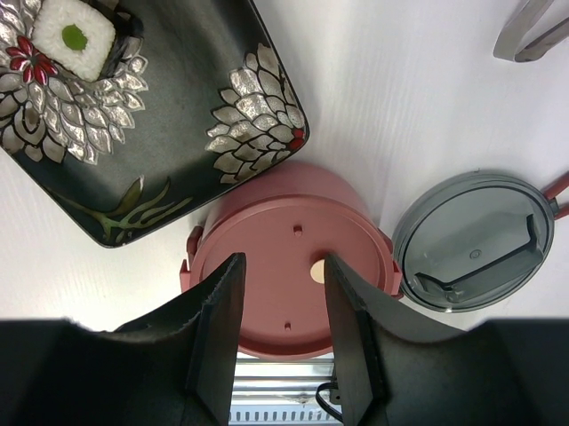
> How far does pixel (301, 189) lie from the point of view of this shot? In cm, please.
22.7
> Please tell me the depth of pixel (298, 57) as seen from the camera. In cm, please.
24.2
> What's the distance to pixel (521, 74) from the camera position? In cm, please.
25.4
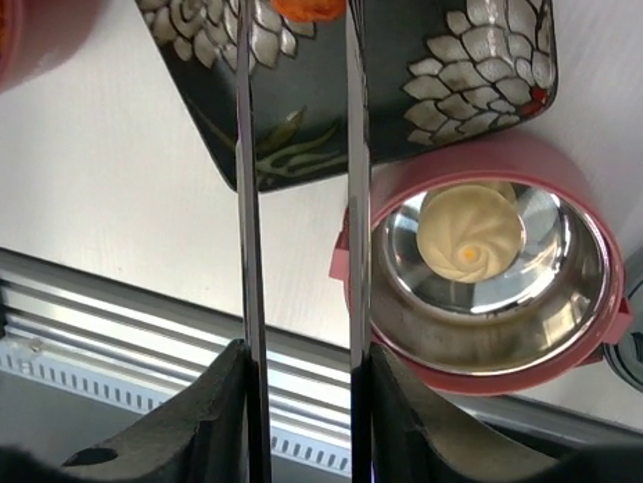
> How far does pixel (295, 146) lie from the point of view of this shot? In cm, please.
32.1
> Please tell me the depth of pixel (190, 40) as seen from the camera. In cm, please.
30.2
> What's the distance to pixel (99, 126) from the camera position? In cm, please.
35.6
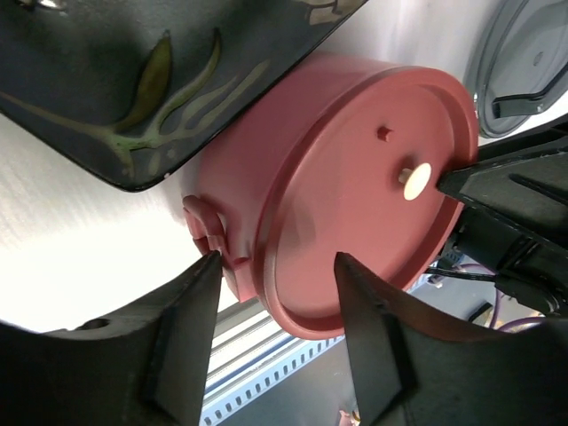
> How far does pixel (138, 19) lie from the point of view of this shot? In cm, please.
12.7
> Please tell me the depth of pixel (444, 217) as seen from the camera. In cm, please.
22.4
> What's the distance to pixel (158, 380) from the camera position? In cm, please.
7.1
